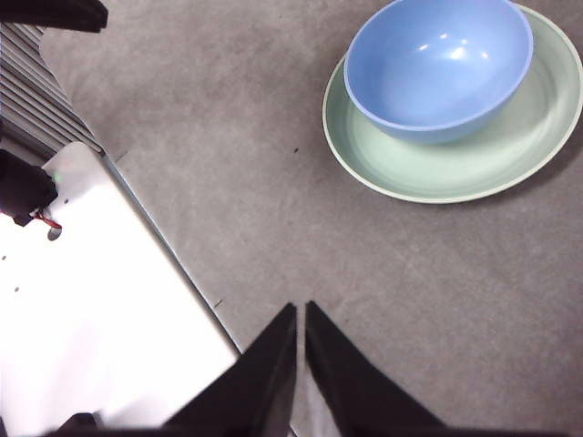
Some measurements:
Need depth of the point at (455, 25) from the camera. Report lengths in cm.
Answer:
~35cm
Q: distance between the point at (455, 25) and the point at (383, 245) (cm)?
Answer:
~19cm
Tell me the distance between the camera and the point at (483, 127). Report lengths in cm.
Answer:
~33cm
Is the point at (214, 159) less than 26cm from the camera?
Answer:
no
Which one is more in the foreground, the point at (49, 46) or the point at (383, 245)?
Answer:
the point at (383, 245)
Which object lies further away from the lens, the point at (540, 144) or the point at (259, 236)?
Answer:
the point at (259, 236)
